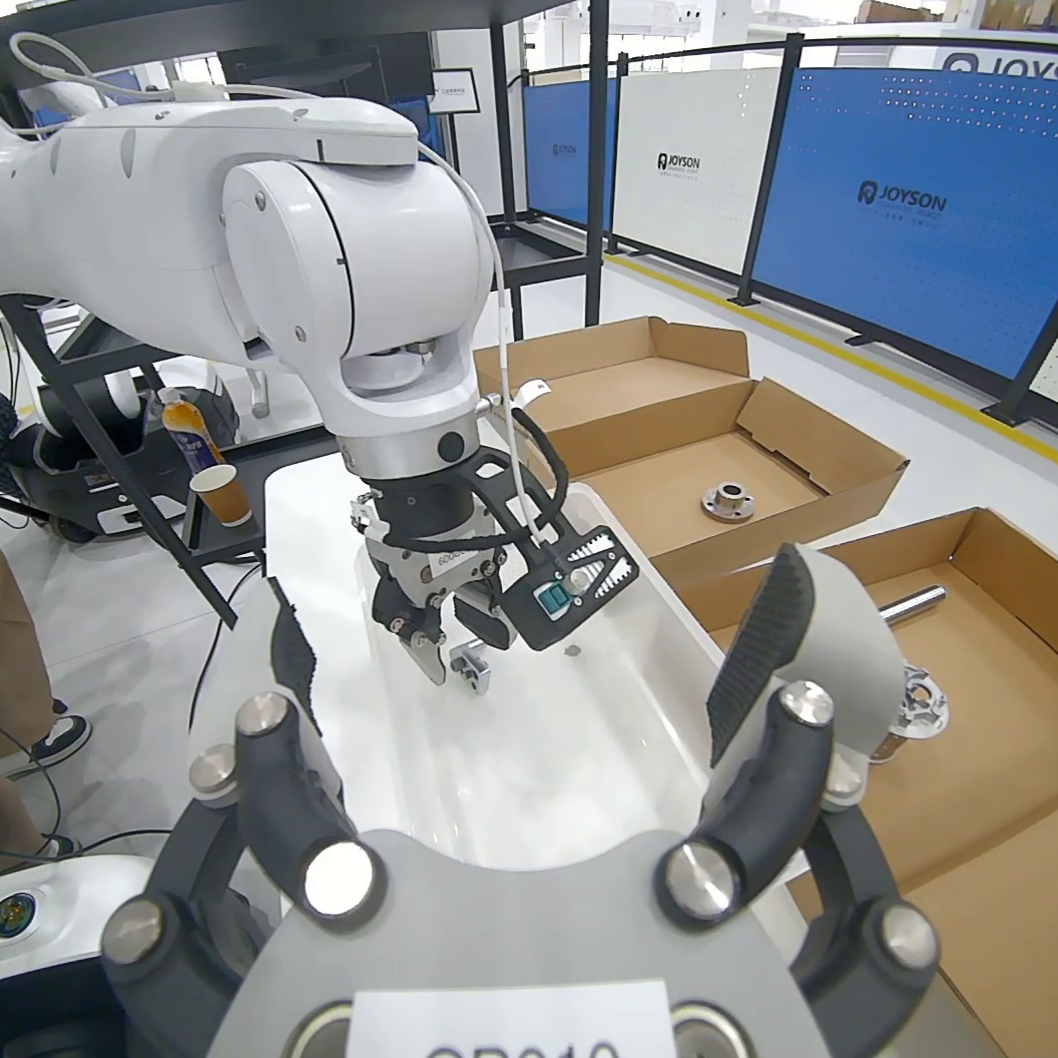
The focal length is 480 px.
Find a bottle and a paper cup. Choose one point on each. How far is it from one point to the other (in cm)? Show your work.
Bottle: pixel (181, 417), depth ≈ 85.4 cm
Paper cup: pixel (217, 486), depth ≈ 83.0 cm
Difference across the image ≈ 15.5 cm
Depth difference = 85.4 - 83.0 = 2.4 cm
Straight-line distance = √(difference across the image² + depth difference²) = √(15.5² + 2.4²) = 15.7 cm
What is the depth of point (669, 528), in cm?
47.0
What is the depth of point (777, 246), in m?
2.097
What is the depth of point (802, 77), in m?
1.771
